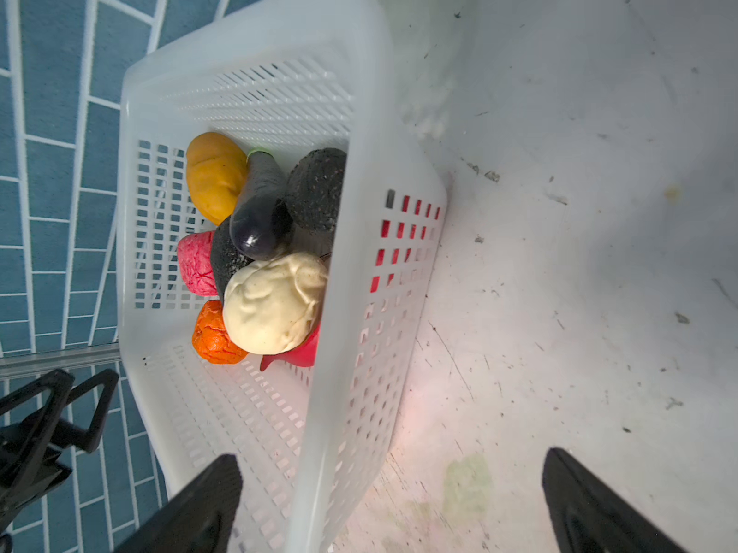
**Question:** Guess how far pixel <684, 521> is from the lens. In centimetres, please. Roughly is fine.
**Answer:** 11 centimetres

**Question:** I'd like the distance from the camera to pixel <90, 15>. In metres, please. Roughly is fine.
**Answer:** 0.27 metres

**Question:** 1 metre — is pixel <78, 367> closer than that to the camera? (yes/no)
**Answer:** yes

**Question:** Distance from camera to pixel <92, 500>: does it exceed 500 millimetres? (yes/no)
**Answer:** yes

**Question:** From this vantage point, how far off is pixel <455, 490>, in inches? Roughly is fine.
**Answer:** 7 inches

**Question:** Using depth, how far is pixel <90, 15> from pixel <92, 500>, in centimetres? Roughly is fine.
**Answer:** 77 centimetres

